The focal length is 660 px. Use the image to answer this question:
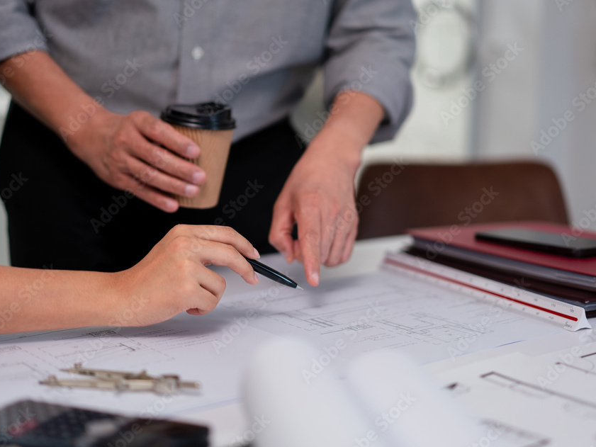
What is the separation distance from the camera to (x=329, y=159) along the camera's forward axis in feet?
3.36

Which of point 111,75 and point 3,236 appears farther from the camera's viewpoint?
point 3,236

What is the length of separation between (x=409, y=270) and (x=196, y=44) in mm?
513

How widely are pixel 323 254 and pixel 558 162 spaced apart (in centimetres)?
202

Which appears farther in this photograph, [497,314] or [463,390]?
[497,314]

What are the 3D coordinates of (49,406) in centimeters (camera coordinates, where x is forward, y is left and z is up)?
(53, 20, -15)

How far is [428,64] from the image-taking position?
2.92 metres

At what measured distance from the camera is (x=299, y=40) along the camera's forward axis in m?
1.17

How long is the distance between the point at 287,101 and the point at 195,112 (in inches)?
16.4

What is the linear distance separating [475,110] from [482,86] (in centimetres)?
11

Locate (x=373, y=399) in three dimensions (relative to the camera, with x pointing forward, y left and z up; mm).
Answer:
(489, -55, -130)

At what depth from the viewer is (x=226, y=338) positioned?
741mm

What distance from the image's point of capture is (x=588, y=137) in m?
2.57

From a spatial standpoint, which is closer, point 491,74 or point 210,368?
point 210,368

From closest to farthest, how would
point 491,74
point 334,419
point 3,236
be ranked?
1. point 334,419
2. point 3,236
3. point 491,74

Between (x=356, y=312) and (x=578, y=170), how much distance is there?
2086 millimetres

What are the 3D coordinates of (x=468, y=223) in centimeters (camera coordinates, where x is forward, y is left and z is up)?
(169, -43, 0)

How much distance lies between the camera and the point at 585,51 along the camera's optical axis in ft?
8.41

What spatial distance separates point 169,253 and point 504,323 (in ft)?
1.39

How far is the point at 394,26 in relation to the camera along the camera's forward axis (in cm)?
124

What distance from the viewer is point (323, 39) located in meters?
1.26

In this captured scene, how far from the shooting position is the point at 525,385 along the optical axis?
61 cm

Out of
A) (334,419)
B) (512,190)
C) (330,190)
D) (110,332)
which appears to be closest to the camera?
(334,419)
